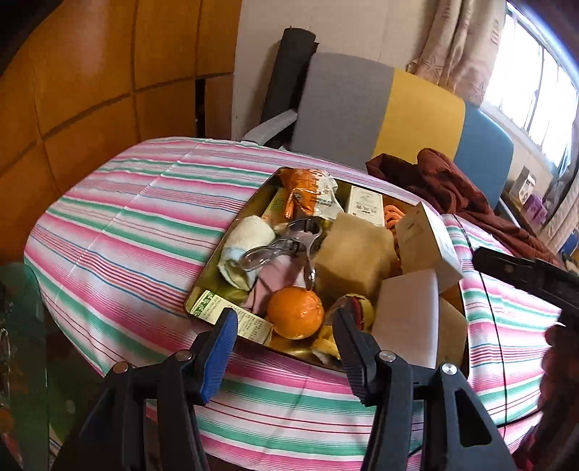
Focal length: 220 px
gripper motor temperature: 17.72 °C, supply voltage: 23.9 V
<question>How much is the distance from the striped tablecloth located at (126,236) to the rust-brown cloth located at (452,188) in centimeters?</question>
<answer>66 centimeters</answer>
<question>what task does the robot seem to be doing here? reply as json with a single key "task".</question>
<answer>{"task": "picking items out of a cluttered container"}</answer>
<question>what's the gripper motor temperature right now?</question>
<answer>17.72 °C</answer>
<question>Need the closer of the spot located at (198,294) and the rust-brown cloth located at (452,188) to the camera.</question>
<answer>the spot located at (198,294)</answer>
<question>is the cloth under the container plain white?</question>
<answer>no, it's striped in several colours.</answer>
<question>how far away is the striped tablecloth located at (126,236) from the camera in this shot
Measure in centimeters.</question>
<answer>25 centimeters</answer>
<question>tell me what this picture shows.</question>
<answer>a container packed with assorted things sits on a striped cloth, with dark gripper parts in the foreground and a window off to the right.</answer>
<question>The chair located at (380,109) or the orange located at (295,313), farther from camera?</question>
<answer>the chair</answer>
